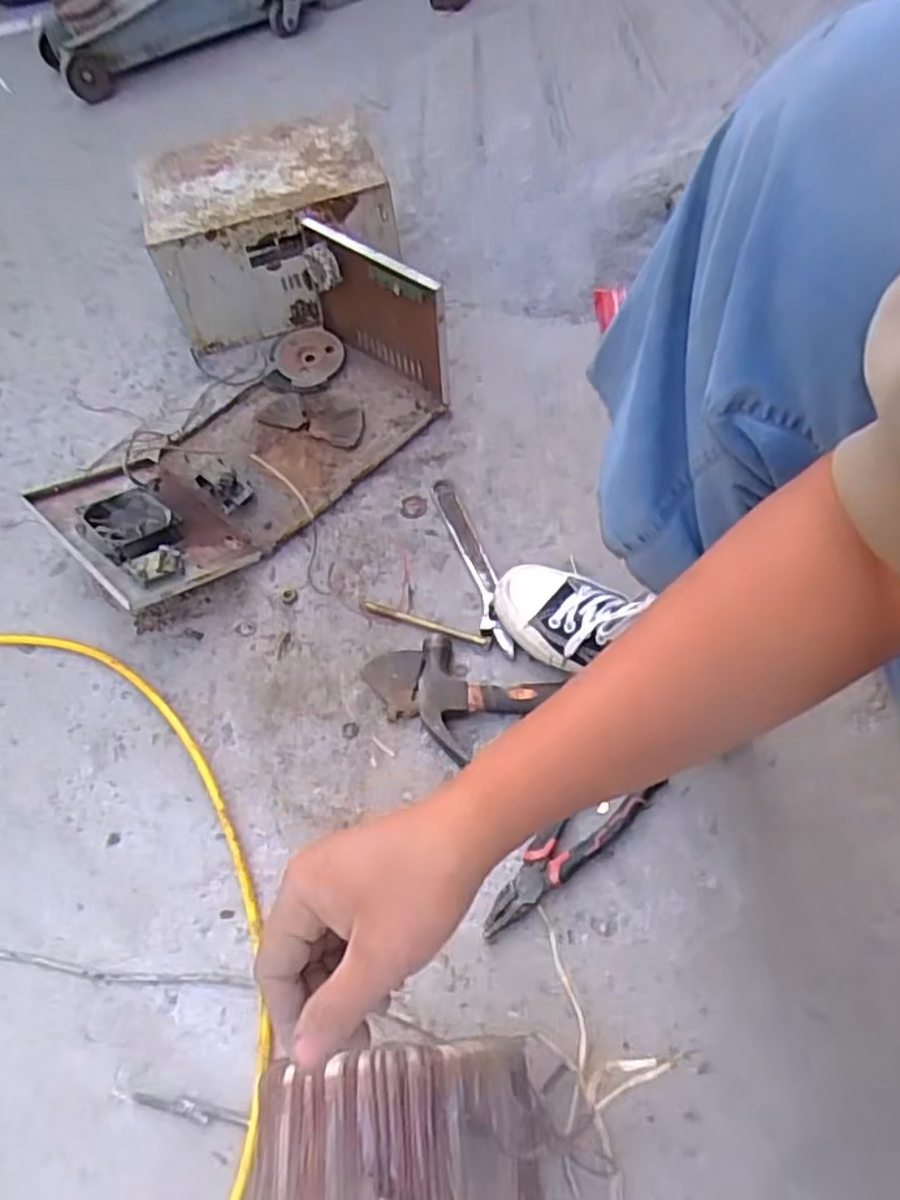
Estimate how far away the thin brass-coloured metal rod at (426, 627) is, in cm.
75.4
